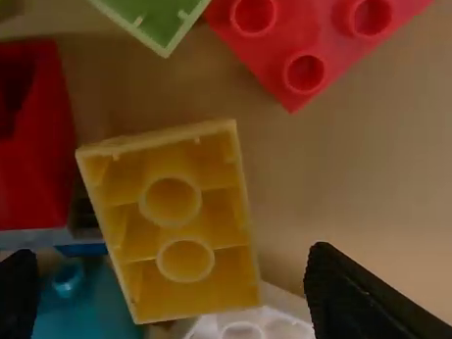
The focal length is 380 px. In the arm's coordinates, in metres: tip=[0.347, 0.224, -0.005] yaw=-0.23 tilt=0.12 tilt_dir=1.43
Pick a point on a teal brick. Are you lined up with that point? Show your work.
Teal brick: pixel (85, 313)
Going straight down, the gripper lands at: (173, 267)
Gap right in the picture ≈ -0.023 m
Gap up in the picture ≈ -0.017 m
Picture right, in the arm's axes = (cos(yaw), sin(yaw)) = (cos(-0.23), sin(-0.23)) = (0.974, -0.228)
Picture up, in the arm's axes = (-sin(yaw), cos(yaw)) = (0.228, 0.974)
Move = gap right × picture right + gap up × picture up = -0.023 × (0.974, -0.228) + (-0.017) × (0.228, 0.974) = (-0.026, -0.011) m
New position = tip + move = (0.347, 0.224) + (-0.026, -0.011) = (0.321, 0.213) m
Length of the move = √((-0.026)² + (-0.011)²) = 0.028 m
Lined up (within 0.02 m)? 0.028 ≥ 0.02, so no
